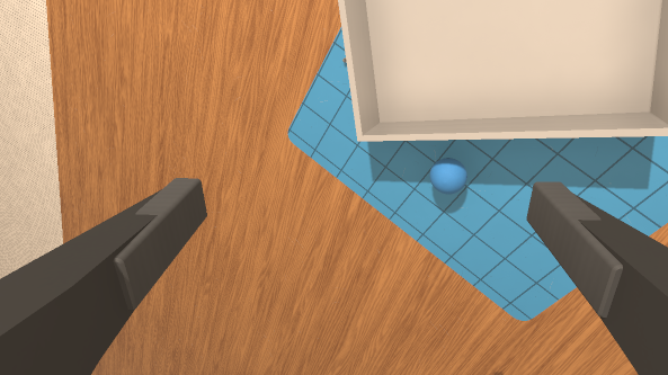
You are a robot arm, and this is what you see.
The displacement from the fingertips to the bin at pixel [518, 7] in the end-effector frame is 0.13 meters to the right, 0.05 meters up and 0.24 meters forward.
Along the gripper's pointing direction, pixel [392, 294] lies ahead of the fingertips by 0.27 meters.
Centering the tool tip on the ball calls for a sideways translation of 0.08 meters to the right.
You point straight at pixel [392, 294] after moving 0.03 meters to the right and 0.28 meters down.
The separation between the fingertips and pixel [508, 62] measures 0.27 meters.
